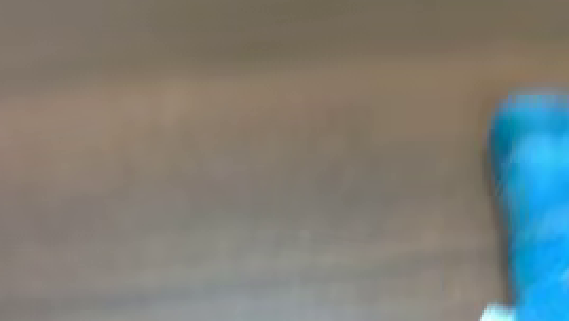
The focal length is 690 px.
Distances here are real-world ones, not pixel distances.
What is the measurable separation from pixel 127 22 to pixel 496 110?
25.2 cm

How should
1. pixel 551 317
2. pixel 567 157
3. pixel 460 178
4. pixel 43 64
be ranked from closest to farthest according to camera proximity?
pixel 551 317
pixel 567 157
pixel 460 178
pixel 43 64

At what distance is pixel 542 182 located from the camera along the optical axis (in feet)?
1.273

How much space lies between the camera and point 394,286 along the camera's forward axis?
0.405m

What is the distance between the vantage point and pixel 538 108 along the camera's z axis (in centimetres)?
41.0

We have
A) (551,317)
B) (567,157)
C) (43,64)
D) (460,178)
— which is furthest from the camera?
(43,64)

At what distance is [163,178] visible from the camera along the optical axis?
45.1 cm

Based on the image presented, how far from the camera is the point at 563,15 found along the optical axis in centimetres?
49.0

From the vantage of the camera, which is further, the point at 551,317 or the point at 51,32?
the point at 51,32

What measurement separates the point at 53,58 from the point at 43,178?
0.081m

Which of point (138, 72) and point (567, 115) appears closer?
point (567, 115)

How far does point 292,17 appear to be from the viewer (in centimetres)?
46.6

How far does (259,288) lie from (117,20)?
19.0cm

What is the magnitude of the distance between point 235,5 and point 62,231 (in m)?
0.176

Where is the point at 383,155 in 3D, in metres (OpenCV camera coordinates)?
(0.067, -0.003, 0.455)

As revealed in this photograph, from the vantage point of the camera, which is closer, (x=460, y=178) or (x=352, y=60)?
(x=460, y=178)

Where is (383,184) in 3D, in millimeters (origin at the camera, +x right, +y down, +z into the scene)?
(66, 16, 443)

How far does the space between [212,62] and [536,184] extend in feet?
0.779

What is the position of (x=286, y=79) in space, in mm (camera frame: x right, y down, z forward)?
(3, -57, 492)

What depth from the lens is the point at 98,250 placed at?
42.5cm

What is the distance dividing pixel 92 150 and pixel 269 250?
0.137 m

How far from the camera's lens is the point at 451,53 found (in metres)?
0.502

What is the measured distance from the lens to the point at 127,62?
0.483m
